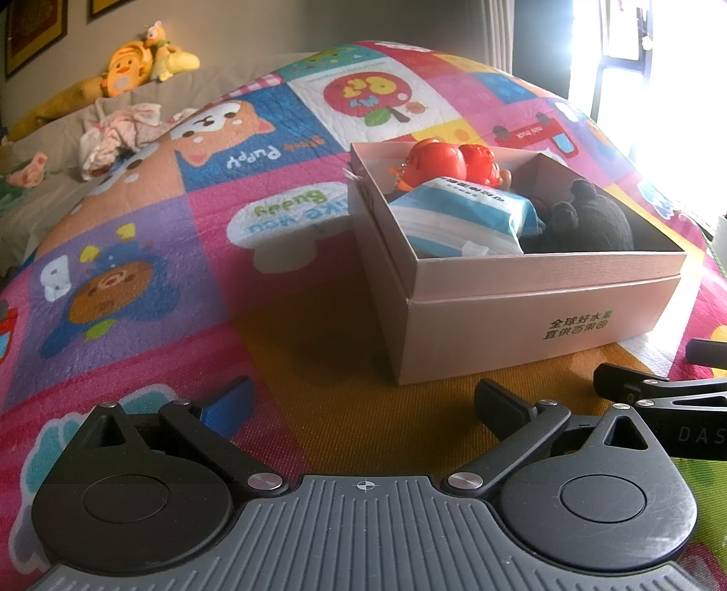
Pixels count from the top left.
Operator: At which pixel can you see a pink cardboard box, and how far away, in centimetres? It may not be in the frame, in which case answer 'absent'.
Robot: (523, 318), 13.8cm
Operator: Do you have the blue-and-white tissue pack in sight? (Y/N)
Robot: Y.
Operator: From where the camera stands, is the spot at pixel (126, 155) or the black plush toy closer? It may not be in the frame, in which case answer 'absent'.
Robot: black plush toy
Operator: Camera-wise, the spot at pixel (294, 271) or the spot at pixel (532, 370), which is closer?
Robot: spot at pixel (532, 370)
